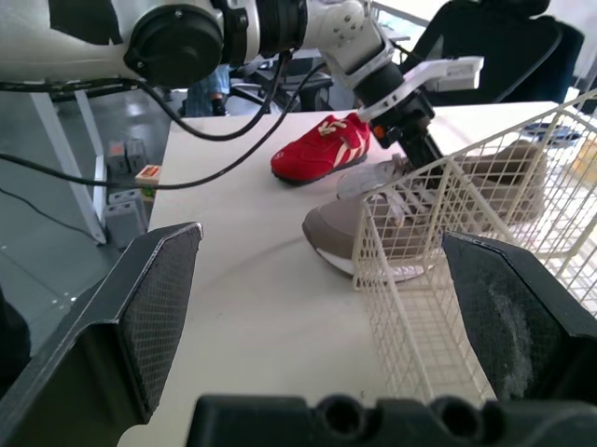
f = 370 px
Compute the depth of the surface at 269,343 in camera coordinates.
about 31.1 centimeters

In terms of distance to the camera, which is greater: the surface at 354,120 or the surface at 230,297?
the surface at 354,120

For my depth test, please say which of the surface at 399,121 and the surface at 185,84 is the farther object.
the surface at 399,121

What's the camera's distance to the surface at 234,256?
about 39.1 centimeters

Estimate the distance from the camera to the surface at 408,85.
about 34.5 centimeters

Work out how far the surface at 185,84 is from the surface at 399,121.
about 20.5 centimeters

